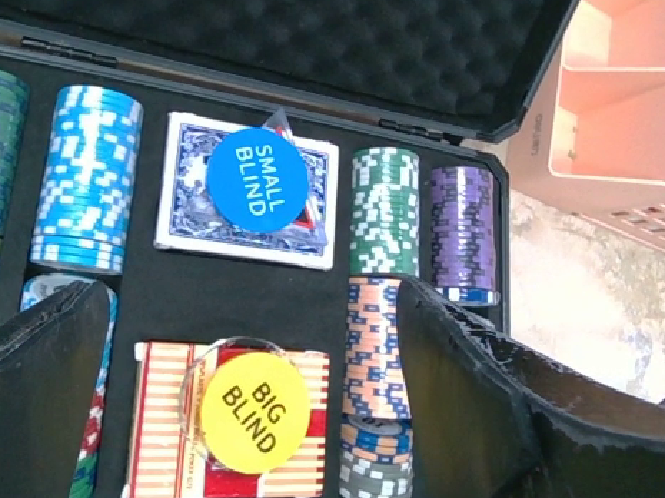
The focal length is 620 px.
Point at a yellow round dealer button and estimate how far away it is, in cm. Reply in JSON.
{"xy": [258, 399], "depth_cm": 26.4}
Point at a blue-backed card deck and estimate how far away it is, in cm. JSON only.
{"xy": [190, 226], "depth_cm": 28.3}
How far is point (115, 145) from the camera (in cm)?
26.9
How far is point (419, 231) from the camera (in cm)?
33.2
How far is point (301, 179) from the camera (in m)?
0.294
